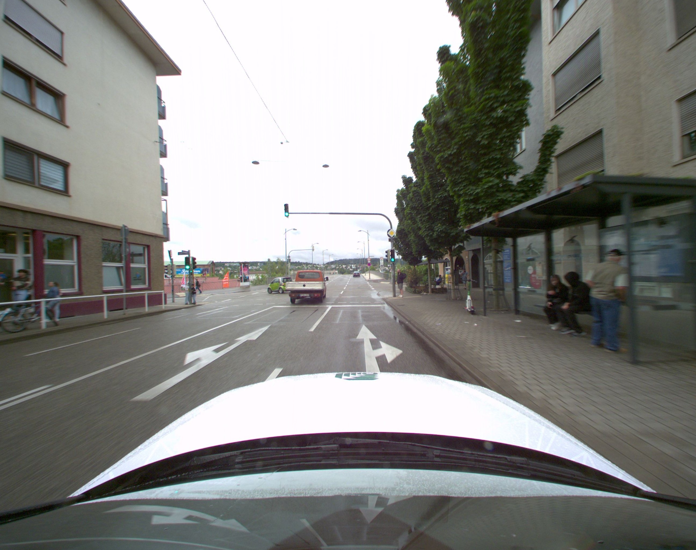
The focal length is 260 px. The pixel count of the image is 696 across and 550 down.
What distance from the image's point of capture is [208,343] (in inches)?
240

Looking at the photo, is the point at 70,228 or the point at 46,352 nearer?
the point at 46,352

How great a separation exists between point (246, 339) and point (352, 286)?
25.6 meters

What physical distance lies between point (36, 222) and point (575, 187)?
690 inches

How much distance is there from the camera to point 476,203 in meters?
9.10

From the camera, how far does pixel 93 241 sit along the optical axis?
12.7m

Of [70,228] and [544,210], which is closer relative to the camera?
[544,210]

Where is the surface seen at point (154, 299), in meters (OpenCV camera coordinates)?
(-12.54, 1.63, 16.49)

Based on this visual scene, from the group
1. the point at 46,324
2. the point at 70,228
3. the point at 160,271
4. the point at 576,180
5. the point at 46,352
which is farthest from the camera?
the point at 160,271

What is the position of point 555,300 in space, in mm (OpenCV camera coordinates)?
(4712, 614, 6053)

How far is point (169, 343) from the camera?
6.18 m

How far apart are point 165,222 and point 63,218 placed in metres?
7.51

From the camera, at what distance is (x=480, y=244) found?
9694mm

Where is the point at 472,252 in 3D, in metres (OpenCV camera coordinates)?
(9.28, -1.62, 20.13)

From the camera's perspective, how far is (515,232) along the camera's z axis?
8317mm

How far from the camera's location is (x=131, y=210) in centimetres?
1500

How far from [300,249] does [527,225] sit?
38.9 m

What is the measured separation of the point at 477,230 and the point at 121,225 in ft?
58.4

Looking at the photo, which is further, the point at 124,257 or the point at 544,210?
the point at 124,257

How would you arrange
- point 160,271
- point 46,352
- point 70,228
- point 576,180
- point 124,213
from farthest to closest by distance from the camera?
point 160,271 → point 124,213 → point 70,228 → point 46,352 → point 576,180

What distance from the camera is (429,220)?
1376cm

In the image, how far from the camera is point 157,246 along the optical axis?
55.5 ft

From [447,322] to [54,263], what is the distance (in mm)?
16119
